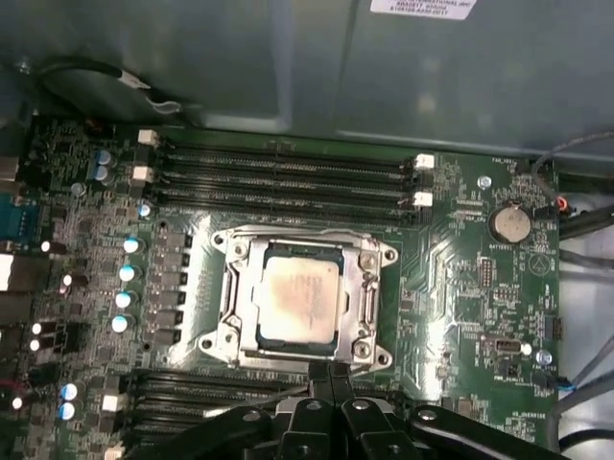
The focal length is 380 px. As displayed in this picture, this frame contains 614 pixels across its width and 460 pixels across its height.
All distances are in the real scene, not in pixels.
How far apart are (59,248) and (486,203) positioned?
0.776ft

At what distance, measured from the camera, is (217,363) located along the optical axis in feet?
0.66

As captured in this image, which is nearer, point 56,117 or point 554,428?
point 554,428

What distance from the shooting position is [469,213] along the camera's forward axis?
21.4 cm

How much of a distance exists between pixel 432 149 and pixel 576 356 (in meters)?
0.15

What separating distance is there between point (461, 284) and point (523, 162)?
8.0cm

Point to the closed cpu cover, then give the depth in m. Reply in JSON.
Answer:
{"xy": [369, 305], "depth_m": 0.200}

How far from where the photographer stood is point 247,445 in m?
0.10

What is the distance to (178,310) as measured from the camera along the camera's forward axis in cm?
20.3

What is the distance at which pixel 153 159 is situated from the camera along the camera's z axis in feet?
0.66

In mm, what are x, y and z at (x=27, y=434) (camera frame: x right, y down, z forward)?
(-143, 103, 194)

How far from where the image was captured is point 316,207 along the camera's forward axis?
0.21m

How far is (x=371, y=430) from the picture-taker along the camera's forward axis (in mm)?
97

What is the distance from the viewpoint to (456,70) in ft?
0.47

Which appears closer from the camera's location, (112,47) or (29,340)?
(112,47)

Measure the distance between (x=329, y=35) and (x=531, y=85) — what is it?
85 mm

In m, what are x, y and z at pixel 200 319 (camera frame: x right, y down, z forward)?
(-0.056, 0.046, 0.203)

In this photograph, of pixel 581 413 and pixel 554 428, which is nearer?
pixel 554 428
